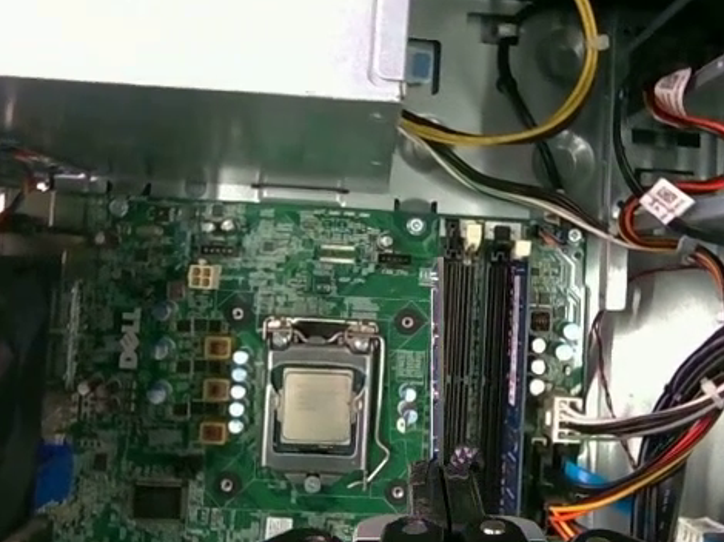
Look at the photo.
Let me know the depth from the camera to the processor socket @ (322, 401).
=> 268 mm
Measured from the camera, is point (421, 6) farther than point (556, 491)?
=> yes
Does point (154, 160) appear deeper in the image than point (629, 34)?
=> no
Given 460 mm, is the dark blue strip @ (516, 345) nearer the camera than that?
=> yes
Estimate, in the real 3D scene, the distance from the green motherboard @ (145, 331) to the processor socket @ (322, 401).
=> 84 mm
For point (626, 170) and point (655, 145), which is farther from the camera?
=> point (655, 145)
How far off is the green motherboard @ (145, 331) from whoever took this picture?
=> 276 mm
